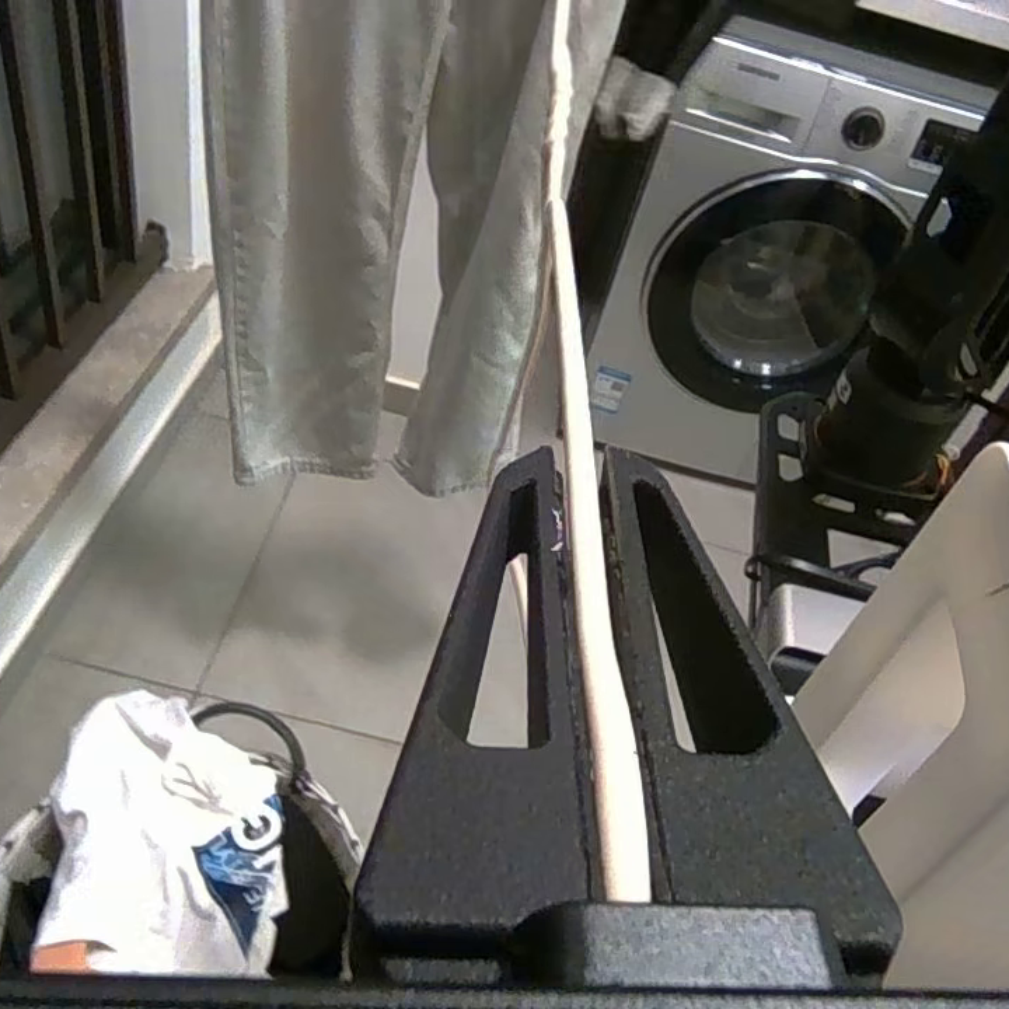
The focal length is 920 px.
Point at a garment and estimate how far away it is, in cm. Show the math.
Position in the image: (167, 803)
Edge pixels: (58, 824), (280, 848)
Span in pixels = √((280 − 58)² + (848 − 824)²) = 223 px
Real span ≈ 20.9 cm
Distance = focal length × real span / span in pixels = 920 × 20.9 / 223 = 86.2 cm
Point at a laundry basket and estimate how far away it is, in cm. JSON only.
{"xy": [323, 849], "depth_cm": 94.9}
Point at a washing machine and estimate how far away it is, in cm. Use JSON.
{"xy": [814, 131], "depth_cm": 142.0}
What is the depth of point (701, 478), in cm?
190.7
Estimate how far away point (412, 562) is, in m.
1.639
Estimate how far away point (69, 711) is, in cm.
129.2
